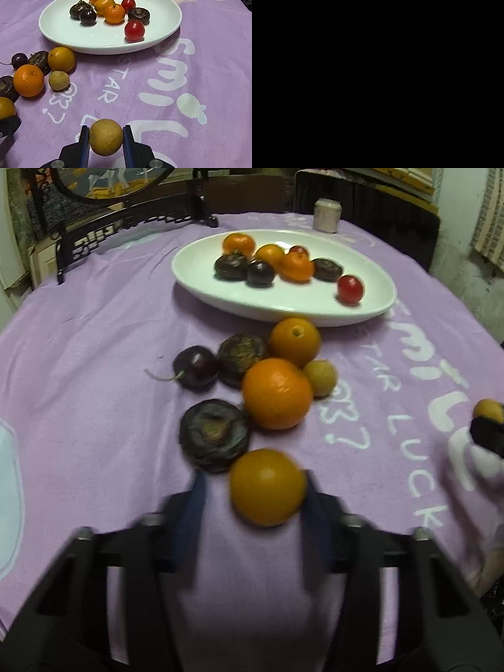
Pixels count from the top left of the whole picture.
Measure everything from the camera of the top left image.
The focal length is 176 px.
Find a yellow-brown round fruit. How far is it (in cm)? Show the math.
Pixel: (105, 137)
Endpoints: (106, 118), (106, 156)
Size in pixels = 156 - 118 = 38 px
Physical size ≈ 2.4 cm
Depth = focal length · physical size / size in pixels = 176 · 2.4 / 38 = 11.1 cm
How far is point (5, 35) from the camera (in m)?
0.32
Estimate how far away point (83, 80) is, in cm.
22.5
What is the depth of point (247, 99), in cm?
17.6
